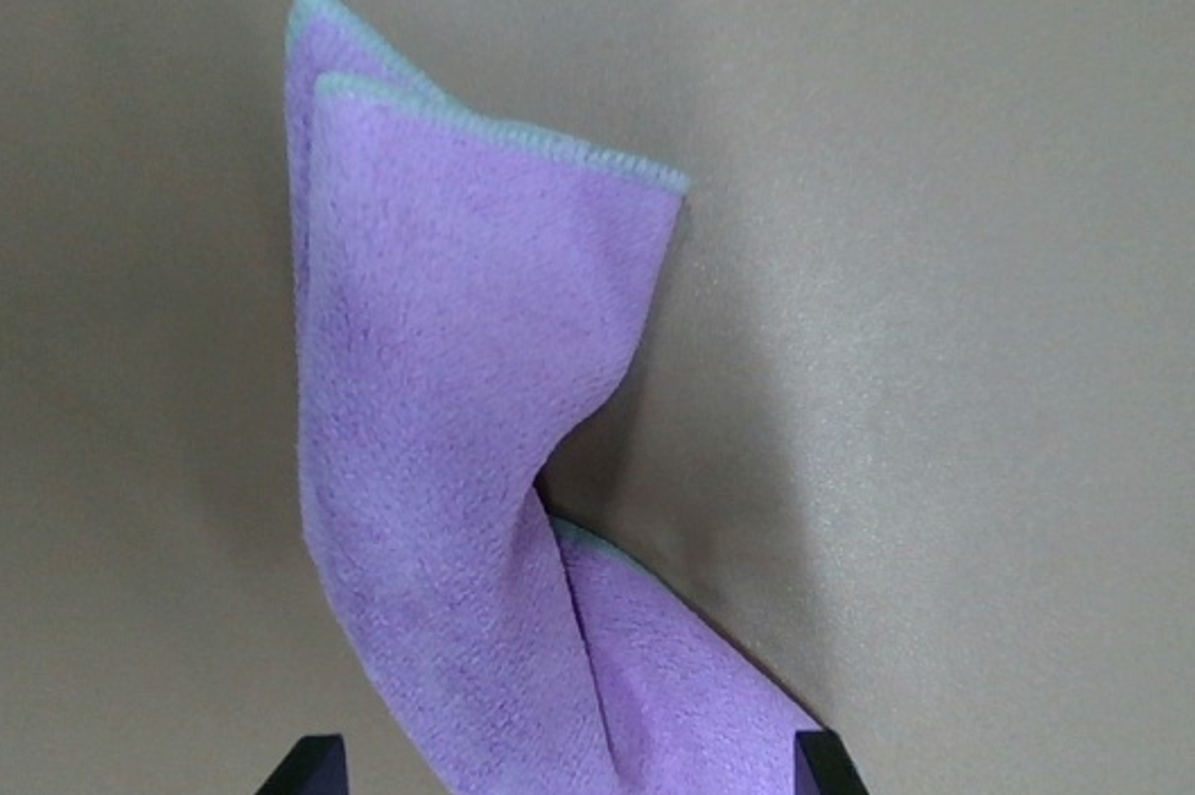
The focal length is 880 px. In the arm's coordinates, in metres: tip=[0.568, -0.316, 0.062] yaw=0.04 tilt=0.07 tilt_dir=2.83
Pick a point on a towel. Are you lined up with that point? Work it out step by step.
Towel: at (477, 256)
Where the gripper would land: (597, 666)
Offset right in the picture ≈ -0.021 m
Offset up in the picture ≈ 0.096 m
Picture right, in the arm's axes = (cos(yaw), sin(yaw)) = (cos(0.04), sin(0.04)) = (0.999, 0.040)
Picture up, in the arm's axes = (-sin(yaw), cos(yaw)) = (-0.040, 0.999)
Move = offset right × picture right + offset up × picture up = -0.021 × (0.999, 0.040) + 0.096 × (-0.040, 0.999) = (-0.025, 0.095) m
Target = tip + move = (0.568, -0.316) + (-0.025, 0.095) = (0.543, -0.221) m
Length of the move = √((-0.025)² + 0.095²) = 0.098 m
Lined up (within 0.02 m)? 0.098 ≥ 0.02, so no
